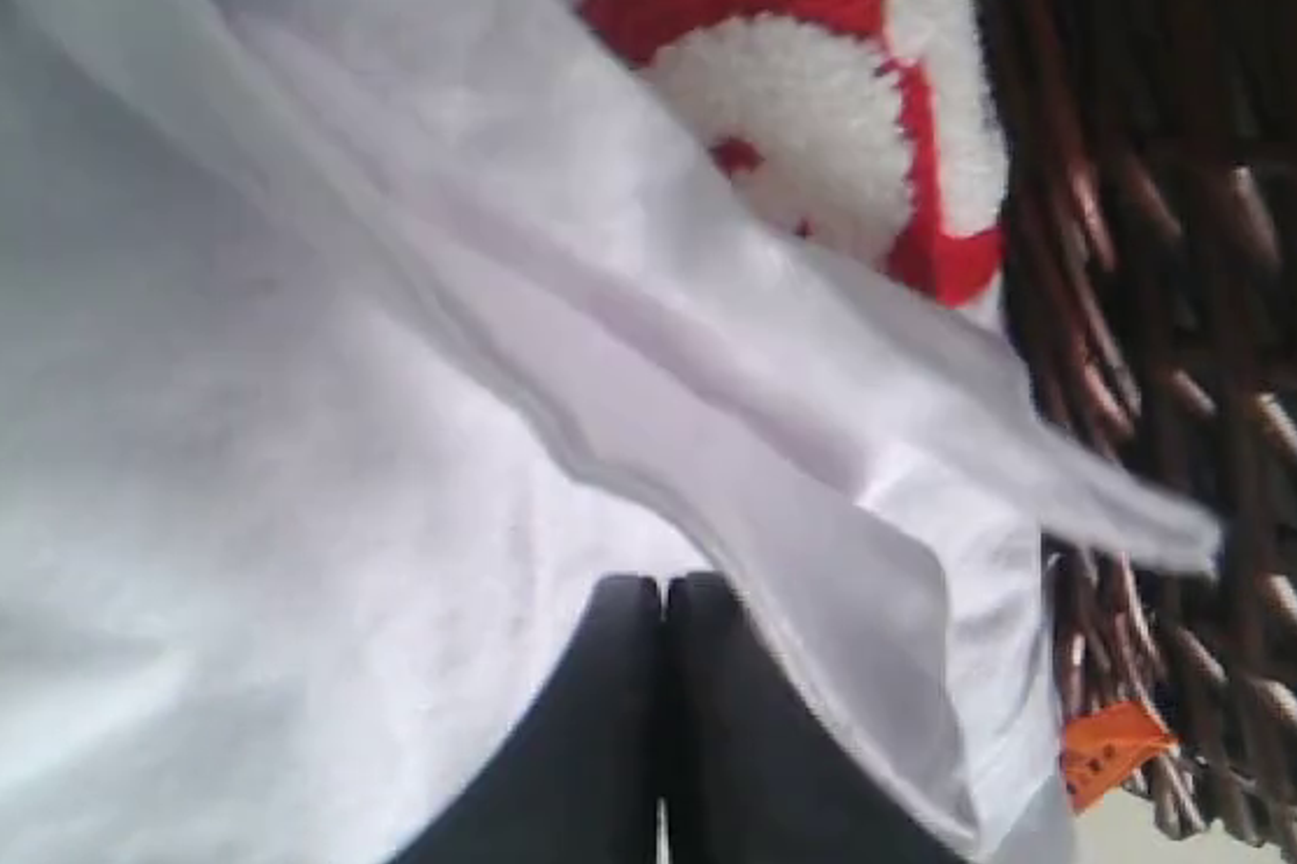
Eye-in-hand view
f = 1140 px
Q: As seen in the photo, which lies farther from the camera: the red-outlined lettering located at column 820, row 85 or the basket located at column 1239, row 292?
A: basket
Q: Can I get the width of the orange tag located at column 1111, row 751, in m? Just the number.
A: 0.016
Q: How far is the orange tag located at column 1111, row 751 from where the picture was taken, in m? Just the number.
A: 0.241
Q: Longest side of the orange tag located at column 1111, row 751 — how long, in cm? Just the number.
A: 2.4
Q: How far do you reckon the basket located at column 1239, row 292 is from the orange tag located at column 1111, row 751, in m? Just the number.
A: 0.110
